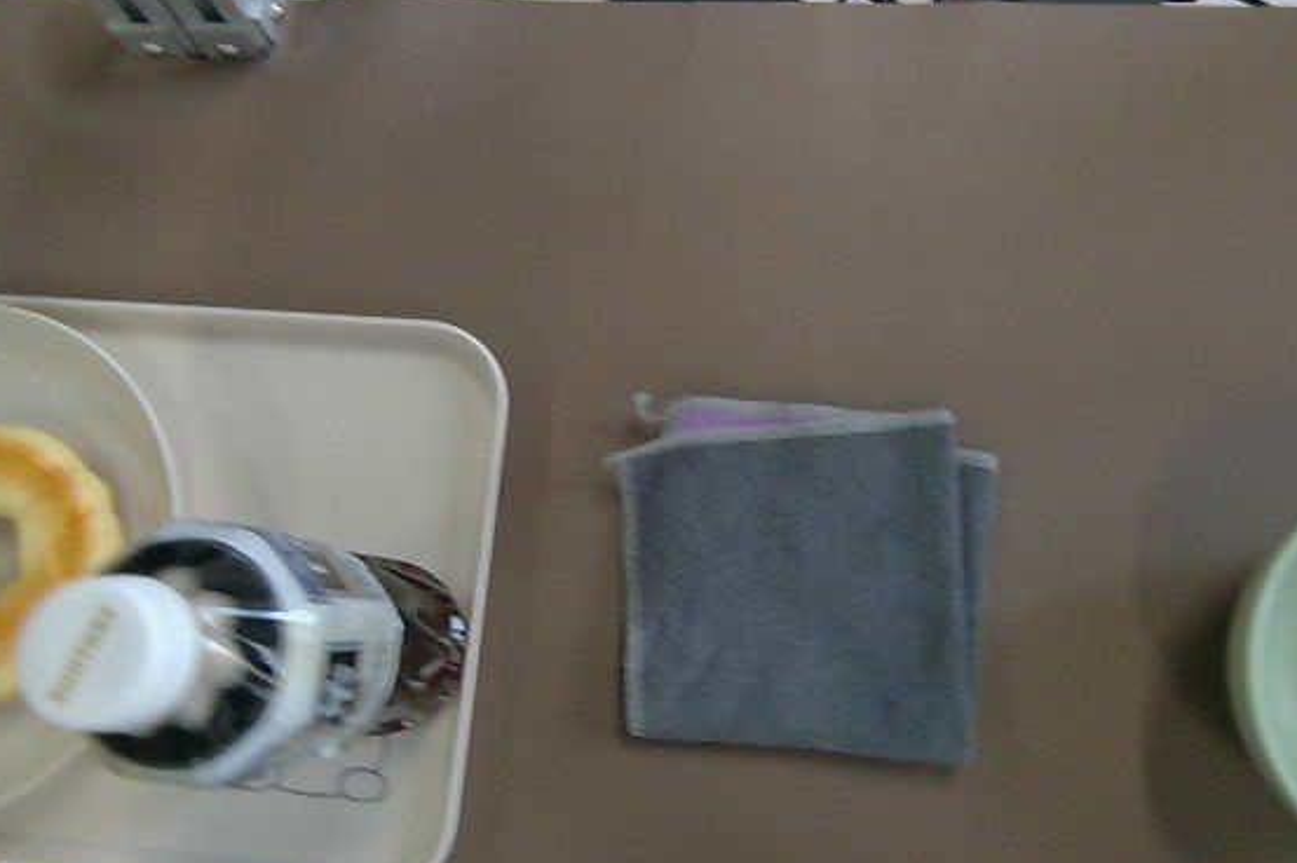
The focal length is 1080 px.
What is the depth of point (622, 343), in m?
0.428
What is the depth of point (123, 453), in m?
0.423
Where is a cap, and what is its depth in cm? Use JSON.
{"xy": [111, 643], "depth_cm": 21.6}
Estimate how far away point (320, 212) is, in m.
0.450
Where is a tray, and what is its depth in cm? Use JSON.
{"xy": [345, 432], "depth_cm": 42.9}
